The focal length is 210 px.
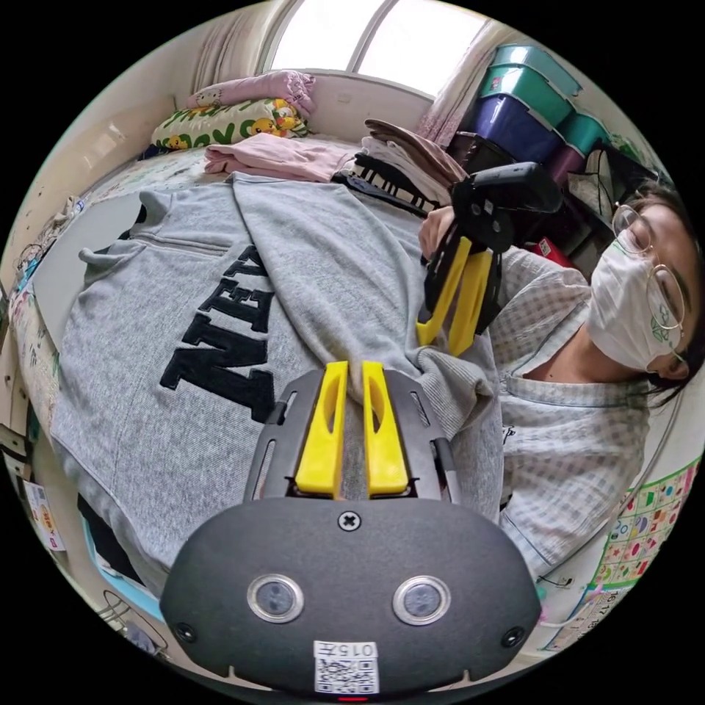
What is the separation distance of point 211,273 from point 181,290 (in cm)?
5.5

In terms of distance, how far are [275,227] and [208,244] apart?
0.421ft

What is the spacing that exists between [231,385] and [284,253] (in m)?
0.217

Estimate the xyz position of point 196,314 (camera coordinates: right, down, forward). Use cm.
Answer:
(-21.6, -6.1, 22.9)

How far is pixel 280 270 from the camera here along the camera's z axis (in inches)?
10.72

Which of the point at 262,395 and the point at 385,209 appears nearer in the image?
the point at 262,395

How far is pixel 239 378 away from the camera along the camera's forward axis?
0.699 ft

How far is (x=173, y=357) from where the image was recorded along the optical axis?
199 millimetres

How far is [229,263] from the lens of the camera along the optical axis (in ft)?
0.905

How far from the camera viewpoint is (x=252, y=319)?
0.247 meters

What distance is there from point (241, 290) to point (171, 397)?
0.565 feet

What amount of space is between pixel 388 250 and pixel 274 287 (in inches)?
9.29

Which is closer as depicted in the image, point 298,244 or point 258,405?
point 258,405

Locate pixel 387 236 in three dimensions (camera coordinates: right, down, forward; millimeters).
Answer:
(68, -251, 378)

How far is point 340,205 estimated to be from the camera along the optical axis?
42.3 cm

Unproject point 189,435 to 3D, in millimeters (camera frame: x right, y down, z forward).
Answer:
(-179, 83, 172)

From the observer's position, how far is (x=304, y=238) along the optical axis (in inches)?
12.82

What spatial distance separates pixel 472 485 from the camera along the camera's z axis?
0.216 metres

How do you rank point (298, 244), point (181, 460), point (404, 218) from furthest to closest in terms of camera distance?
point (404, 218)
point (298, 244)
point (181, 460)

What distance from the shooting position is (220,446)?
0.178m

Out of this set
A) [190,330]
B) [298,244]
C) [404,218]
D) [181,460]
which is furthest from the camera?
[404,218]

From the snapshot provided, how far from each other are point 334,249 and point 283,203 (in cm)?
21.1

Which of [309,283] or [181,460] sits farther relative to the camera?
[309,283]
